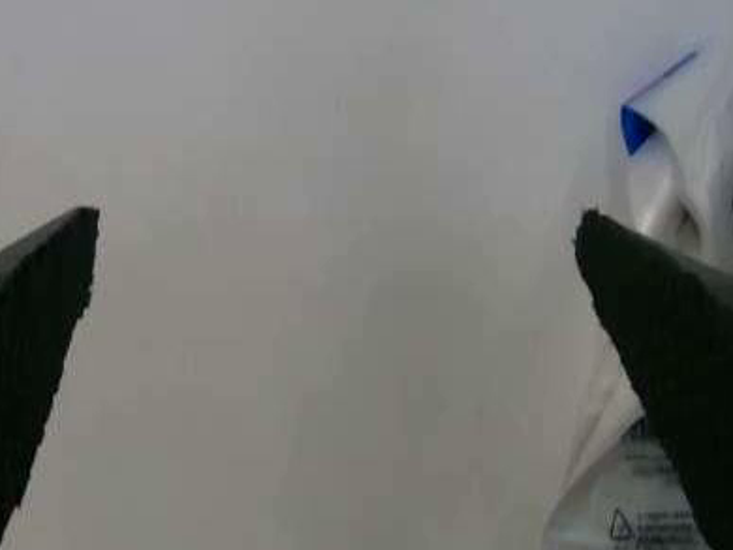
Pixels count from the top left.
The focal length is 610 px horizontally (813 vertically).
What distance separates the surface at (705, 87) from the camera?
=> About 406 millimetres.
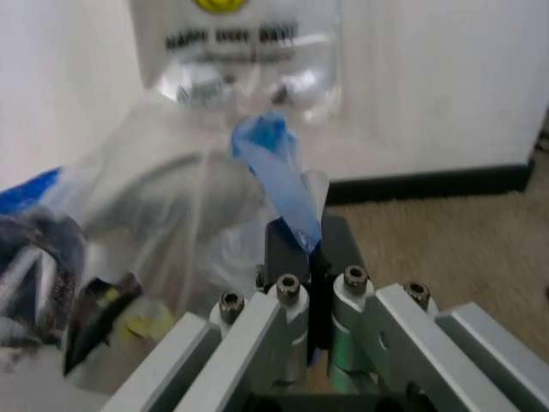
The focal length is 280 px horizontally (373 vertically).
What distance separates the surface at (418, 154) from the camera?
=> About 525 millimetres.
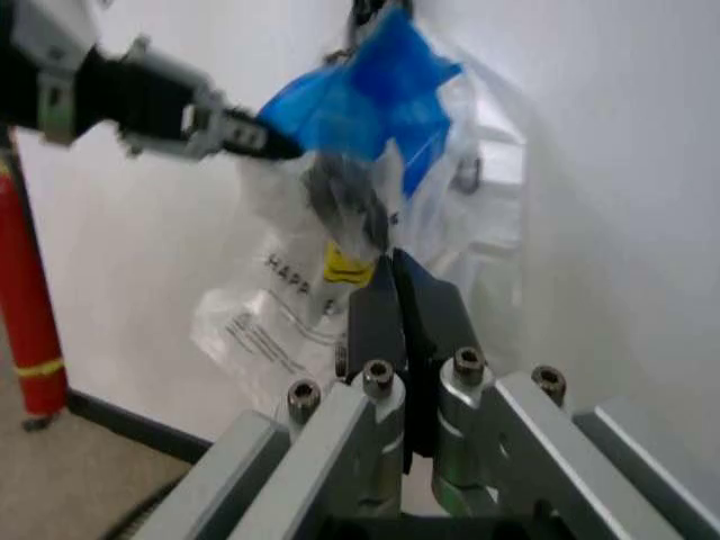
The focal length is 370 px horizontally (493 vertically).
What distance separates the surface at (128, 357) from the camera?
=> About 740 millimetres.
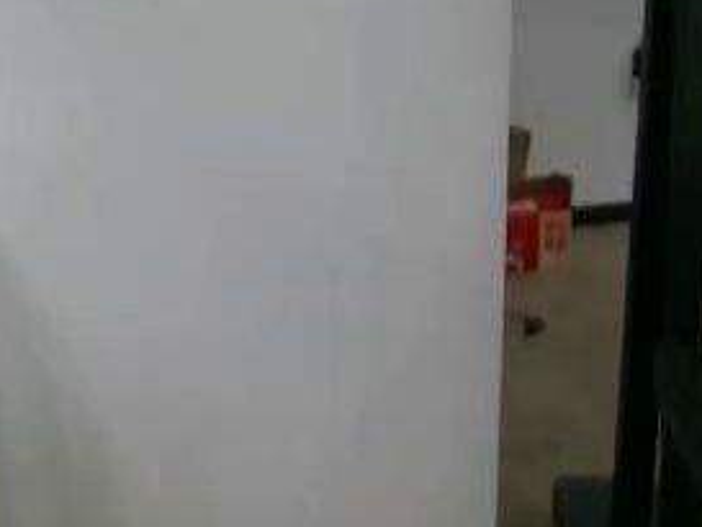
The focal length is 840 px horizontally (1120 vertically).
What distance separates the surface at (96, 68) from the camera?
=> About 489 millimetres.
